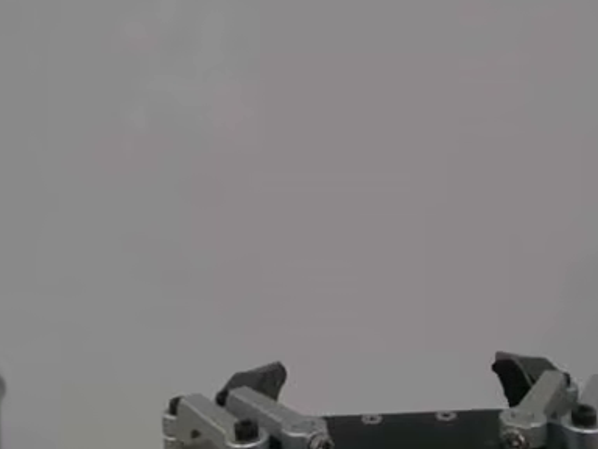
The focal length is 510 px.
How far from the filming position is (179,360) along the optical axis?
581mm

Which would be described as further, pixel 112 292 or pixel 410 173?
pixel 112 292

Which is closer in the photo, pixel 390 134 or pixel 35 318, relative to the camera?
pixel 390 134

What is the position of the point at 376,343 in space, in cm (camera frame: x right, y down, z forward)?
(8.1, 12.4, 52.3)

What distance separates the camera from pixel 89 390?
61.3cm

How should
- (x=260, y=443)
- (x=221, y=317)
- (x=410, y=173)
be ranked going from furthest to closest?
1. (x=221, y=317)
2. (x=410, y=173)
3. (x=260, y=443)

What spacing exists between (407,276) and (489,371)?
129mm

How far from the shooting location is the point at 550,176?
0.469m

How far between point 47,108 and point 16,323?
0.815 feet

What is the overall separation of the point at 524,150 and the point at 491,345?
7.71 inches

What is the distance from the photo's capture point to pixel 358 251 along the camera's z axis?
521 mm

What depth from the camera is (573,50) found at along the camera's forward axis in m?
0.456

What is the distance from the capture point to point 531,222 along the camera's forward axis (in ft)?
1.563

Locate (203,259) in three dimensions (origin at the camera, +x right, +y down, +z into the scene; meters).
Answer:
(-0.100, 0.038, 0.565)

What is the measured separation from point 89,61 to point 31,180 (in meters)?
0.147

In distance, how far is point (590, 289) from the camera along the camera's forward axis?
467 mm

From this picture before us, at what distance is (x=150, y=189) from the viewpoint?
57.7cm

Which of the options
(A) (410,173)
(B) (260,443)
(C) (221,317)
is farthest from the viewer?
(C) (221,317)

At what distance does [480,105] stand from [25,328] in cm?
56.1

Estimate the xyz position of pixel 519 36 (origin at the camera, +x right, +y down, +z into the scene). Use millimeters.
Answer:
(207, -177, 467)

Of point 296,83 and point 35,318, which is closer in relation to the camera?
point 296,83

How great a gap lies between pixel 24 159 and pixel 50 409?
0.288 meters

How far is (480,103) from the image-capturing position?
0.481m
